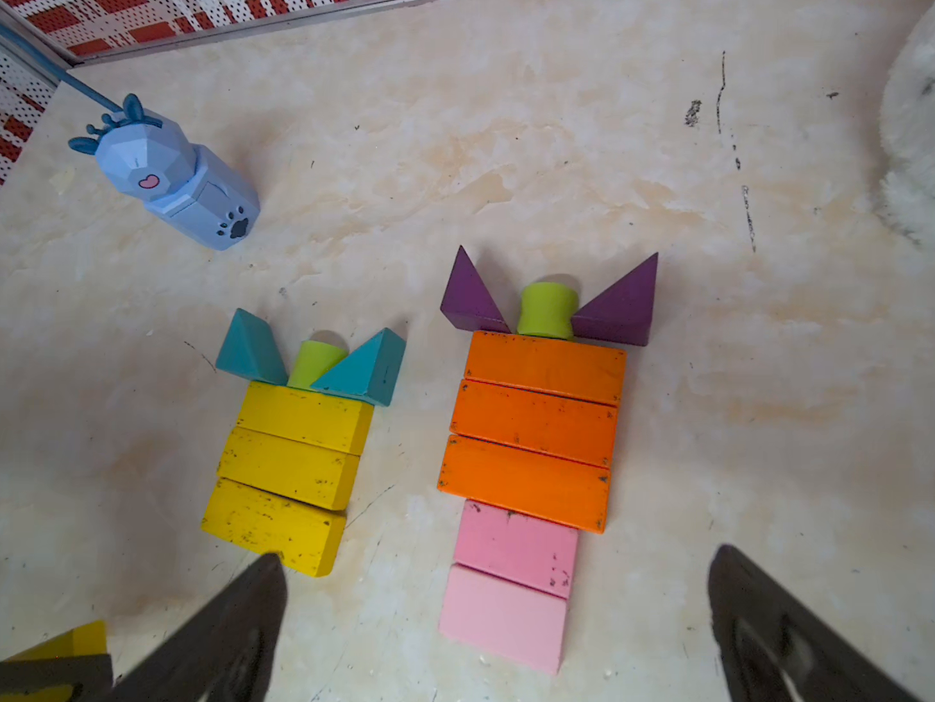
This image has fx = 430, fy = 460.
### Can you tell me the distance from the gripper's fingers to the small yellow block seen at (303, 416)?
21.1 centimetres

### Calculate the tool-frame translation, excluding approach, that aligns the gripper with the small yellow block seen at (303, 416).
11.8 centimetres to the left / 7.4 centimetres down

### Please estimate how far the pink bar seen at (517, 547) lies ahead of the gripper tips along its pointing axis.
8.5 centimetres

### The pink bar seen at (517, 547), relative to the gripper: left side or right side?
Right

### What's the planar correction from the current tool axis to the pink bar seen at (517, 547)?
1.3 centimetres to the right / 9.4 centimetres down

